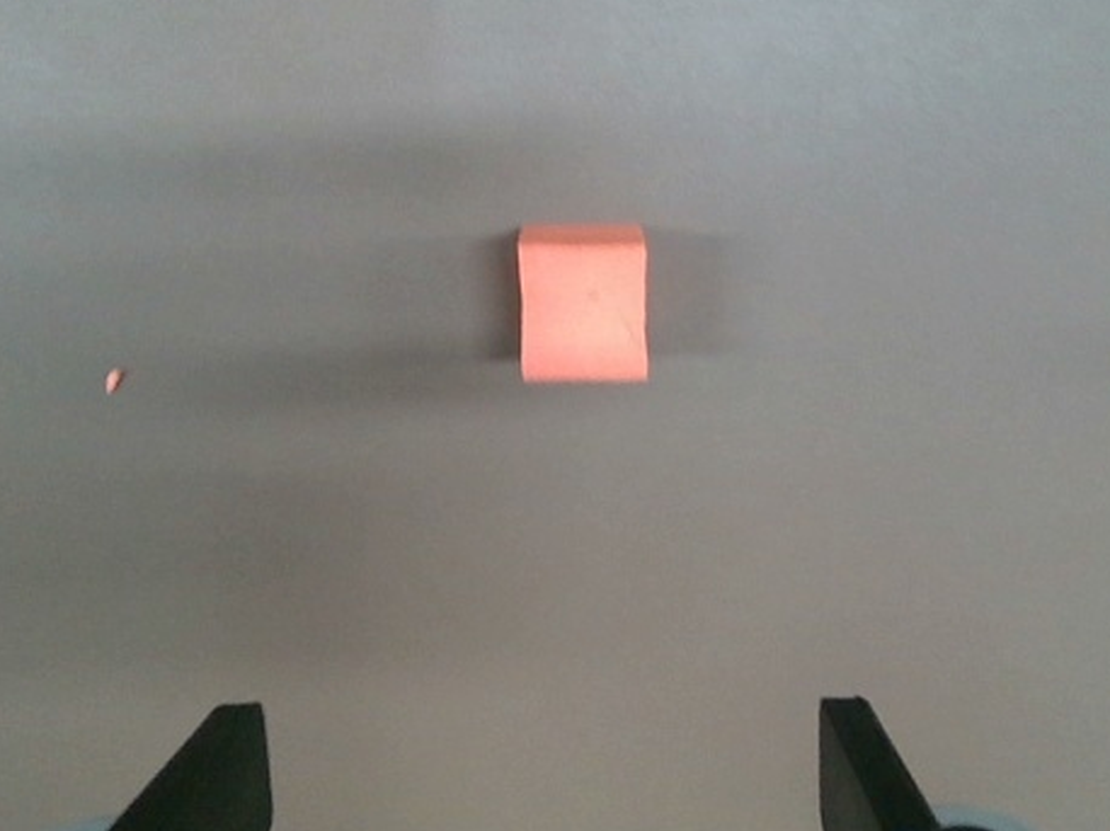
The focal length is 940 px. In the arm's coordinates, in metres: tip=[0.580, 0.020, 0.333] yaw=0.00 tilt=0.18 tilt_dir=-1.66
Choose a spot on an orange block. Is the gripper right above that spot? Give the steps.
Orange block: pixel (582, 272)
Going straight down, the gripper lands at: (586, 328)
Gap right in the picture ~ -0.001 m
Gap up in the picture ~ 0.026 m
Picture right, in the arm's axes = (cos(yaw), sin(yaw)) = (cos(0.00), sin(0.00)) = (1.000, 0.000)
Picture up, in the arm's axes = (-sin(yaw), cos(yaw)) = (0.000, 1.000)
Move = gap right * picture right + gap up * picture up = -0.001 * (1.000, 0.000) + 0.026 * (0.000, 1.000) = (-0.001, 0.026) m
New position = tip + move = (0.580, 0.020) + (-0.001, 0.026) = (0.579, 0.046) m
Distance to move = sqrt((-0.001)**2 + 0.026**2) = 0.026 m
Lined up (within 0.02 m)? 0.026 >= 0.02, so no
